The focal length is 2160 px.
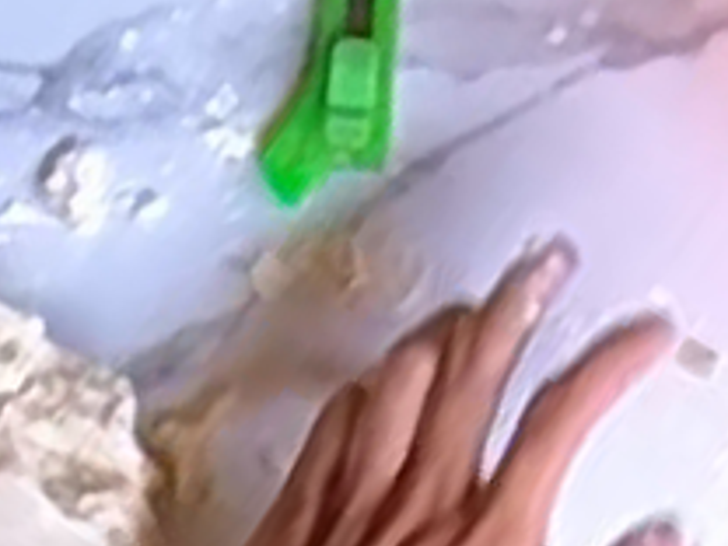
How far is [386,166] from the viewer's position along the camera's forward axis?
657 mm

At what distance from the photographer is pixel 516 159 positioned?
25.97 inches

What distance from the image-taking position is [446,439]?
1.862 ft

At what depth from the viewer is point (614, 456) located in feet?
2.057

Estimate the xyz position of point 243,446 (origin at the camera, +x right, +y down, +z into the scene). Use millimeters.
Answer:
(-35, 50, 626)

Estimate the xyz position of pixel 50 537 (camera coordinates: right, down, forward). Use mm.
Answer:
(-81, 69, 561)

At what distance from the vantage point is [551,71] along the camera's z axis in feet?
2.199

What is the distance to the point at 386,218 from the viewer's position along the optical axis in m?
0.653

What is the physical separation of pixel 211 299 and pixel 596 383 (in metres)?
0.138

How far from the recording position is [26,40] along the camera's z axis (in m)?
0.677

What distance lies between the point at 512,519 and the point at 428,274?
0.116m

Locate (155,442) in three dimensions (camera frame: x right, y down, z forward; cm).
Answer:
(-6.0, 4.9, 62.4)

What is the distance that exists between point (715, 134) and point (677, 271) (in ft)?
0.153

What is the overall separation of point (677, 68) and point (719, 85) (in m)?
0.014

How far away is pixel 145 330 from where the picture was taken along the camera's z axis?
0.644m

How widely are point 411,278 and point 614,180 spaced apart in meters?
0.070

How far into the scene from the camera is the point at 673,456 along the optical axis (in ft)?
2.060
